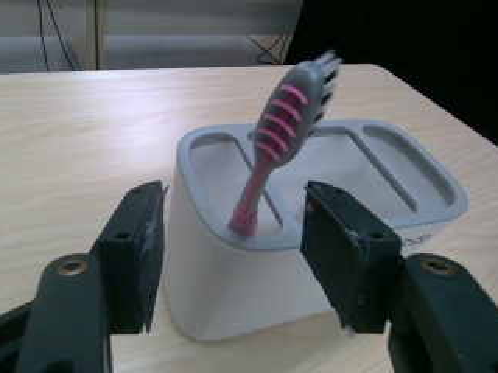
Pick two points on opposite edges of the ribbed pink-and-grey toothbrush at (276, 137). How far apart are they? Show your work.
Real size ≈ 1.3 cm
Opposite edges: (257, 126), (299, 150)
Size in pixels = √((299 − 257)² + (150 − 126)²) = 48 px
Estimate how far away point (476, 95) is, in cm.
100.1
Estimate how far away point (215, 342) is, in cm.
21.1
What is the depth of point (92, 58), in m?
1.443
